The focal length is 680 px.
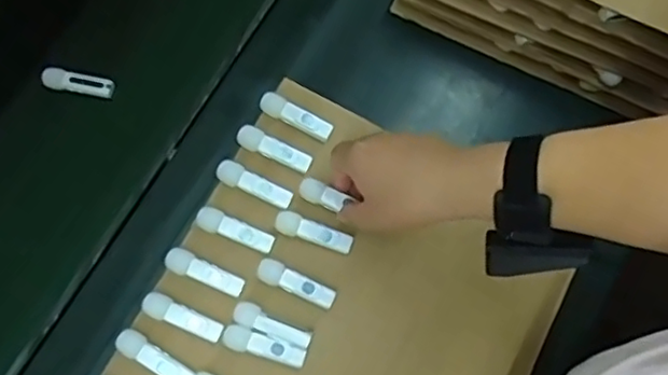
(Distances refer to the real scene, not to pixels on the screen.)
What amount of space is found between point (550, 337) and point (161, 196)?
35.7 centimetres

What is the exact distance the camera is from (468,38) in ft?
2.177

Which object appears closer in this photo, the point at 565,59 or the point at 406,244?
the point at 406,244

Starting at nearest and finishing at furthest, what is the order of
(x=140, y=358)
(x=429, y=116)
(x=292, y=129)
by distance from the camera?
(x=140, y=358)
(x=292, y=129)
(x=429, y=116)

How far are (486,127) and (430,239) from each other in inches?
6.57

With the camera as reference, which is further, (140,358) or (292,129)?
(292,129)

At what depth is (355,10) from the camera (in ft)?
2.230

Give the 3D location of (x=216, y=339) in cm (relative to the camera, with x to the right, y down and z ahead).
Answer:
(-9.1, 11.8, 52.6)

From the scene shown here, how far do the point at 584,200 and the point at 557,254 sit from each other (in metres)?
0.059

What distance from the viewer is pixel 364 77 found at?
65.9cm

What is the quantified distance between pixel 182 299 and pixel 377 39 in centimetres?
31.9

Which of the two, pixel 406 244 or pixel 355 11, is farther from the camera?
pixel 355 11

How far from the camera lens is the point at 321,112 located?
0.584 m

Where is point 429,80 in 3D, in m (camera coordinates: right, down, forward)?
(0.093, -0.105, 0.663)

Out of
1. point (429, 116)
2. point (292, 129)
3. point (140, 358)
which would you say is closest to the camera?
point (140, 358)

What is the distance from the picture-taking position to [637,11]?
1.864ft

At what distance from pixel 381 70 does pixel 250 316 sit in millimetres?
275

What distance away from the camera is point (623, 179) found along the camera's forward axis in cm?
38.9

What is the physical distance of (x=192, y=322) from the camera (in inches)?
20.78

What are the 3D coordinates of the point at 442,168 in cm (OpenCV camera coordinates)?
(7.3, -1.3, 45.6)

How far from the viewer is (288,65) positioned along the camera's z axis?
0.655 meters

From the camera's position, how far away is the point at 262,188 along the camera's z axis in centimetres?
55.4

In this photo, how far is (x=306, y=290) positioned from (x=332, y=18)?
28.3 cm
